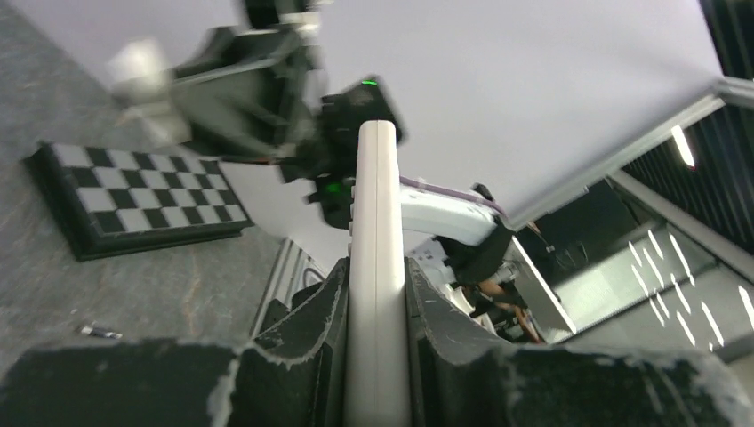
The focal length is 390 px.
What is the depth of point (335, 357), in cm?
8.5
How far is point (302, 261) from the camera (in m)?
0.90
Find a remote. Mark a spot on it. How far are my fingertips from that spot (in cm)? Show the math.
Where the fingertips would meet: pixel (378, 262), depth ≈ 14.9 cm
Remote: pixel (377, 222), depth ≈ 12.7 cm
Ahead = object depth - fingertip depth = 12.7 - 14.9 = -2.2 cm
Right of the fingertips ≈ 0.0 cm
Down from the fingertips ≈ -1.6 cm
Straight-line distance = sqrt(ahead^2 + right^2 + down^2) = sqrt((-2.2)^2 + 0.0^2 + (-1.6)^2) = 2.7 cm
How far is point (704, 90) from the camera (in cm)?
77.1
